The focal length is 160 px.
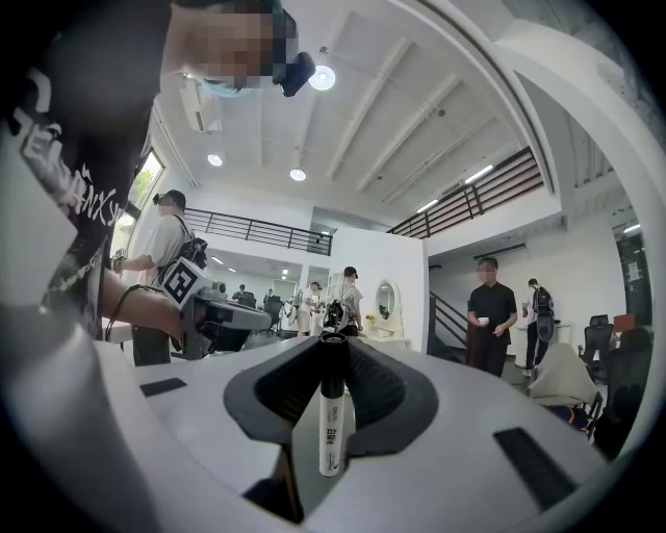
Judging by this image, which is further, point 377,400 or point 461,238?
point 461,238

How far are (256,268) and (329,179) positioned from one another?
168.74 inches

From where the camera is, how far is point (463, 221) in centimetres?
249.8

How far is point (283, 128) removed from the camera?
3.462 m

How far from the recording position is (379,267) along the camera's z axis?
2626 millimetres

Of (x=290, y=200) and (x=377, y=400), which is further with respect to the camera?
(x=290, y=200)

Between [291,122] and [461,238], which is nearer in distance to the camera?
[461,238]

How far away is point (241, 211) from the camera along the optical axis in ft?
15.706

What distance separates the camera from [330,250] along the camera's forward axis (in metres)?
5.431

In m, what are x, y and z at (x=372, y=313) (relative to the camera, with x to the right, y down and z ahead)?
(0.642, 0.838, 2.520)

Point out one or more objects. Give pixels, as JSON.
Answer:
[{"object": "marker", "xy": [331, 427]}]

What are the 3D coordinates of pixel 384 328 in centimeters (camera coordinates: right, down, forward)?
(72.9, 92.7, 210.2)

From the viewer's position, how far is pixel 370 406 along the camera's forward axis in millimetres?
69

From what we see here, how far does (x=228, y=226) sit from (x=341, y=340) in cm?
585.0

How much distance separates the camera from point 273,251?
16.195 ft

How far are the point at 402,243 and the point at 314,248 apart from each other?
356.0 centimetres

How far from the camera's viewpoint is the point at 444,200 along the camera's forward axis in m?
2.936

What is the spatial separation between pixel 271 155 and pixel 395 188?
4.589m
